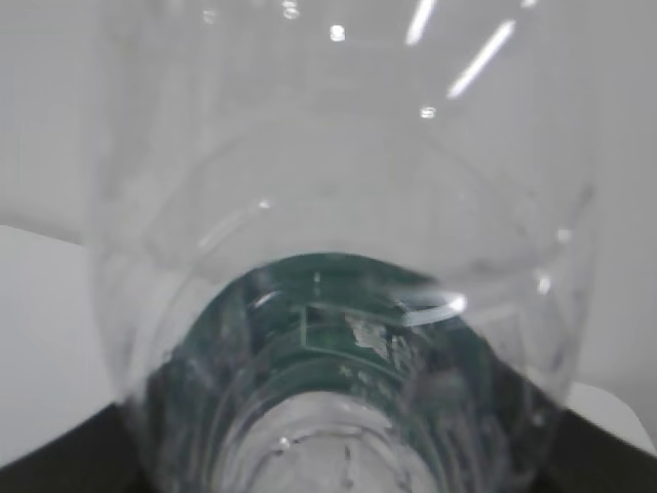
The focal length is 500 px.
Query: Tell me the distance from the viewpoint to the surface at (166, 452). I need it in mm. Tell me briefly.
Result: Around 74 millimetres.
Query: In the actual world, the surface at (166, 452) is how far from the surface at (633, 363)? I need it in mm. Tell me briefly.
Result: Roughly 557 millimetres in a straight line.
Query: From the camera, how far is the surface at (181, 21)? I need it in mm. Tell me briefly.
Result: Somewhere near 375 millimetres.
Query: Which one is closer up, the surface at (625, 35) or the surface at (633, 363)? Tell me briefly.
Result: The surface at (625, 35) is closest.
